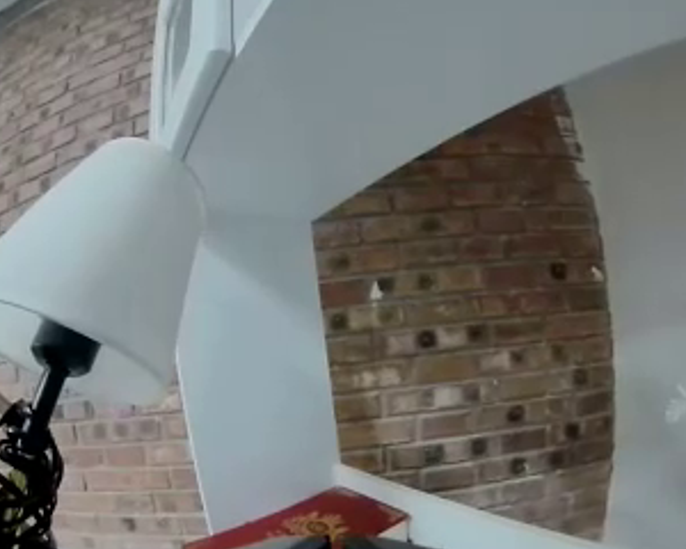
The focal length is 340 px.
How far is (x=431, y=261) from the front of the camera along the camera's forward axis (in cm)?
69.6

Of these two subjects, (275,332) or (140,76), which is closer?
(275,332)

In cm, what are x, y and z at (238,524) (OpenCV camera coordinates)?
(-15.2, 34.8, 39.2)

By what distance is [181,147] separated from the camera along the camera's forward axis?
0.336 m

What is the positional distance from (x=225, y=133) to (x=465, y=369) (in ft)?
1.907

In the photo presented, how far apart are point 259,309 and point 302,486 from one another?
0.939ft

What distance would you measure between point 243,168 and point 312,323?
26.3cm

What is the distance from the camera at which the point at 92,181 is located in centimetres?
19.0

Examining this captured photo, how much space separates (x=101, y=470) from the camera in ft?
2.021

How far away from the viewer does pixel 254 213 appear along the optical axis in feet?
1.754

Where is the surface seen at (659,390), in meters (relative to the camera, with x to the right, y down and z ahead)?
(0.637, 0.187, 0.522)

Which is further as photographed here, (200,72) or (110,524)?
(110,524)

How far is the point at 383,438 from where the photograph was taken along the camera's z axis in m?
0.629

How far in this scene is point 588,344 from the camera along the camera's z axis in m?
0.661

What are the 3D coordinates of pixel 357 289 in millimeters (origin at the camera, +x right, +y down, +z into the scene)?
(29, 28, 687)

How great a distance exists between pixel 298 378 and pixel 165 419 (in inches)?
14.24

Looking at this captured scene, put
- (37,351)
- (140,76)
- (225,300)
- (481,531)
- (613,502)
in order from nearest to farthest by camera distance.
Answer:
(37,351)
(481,531)
(225,300)
(613,502)
(140,76)

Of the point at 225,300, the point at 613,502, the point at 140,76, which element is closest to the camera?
the point at 225,300

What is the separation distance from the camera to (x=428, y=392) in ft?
2.121

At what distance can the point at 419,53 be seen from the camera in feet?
0.839

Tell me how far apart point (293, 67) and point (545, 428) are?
30.08 inches

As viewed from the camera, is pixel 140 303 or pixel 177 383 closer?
pixel 140 303

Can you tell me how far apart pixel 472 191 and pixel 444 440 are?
0.522 meters
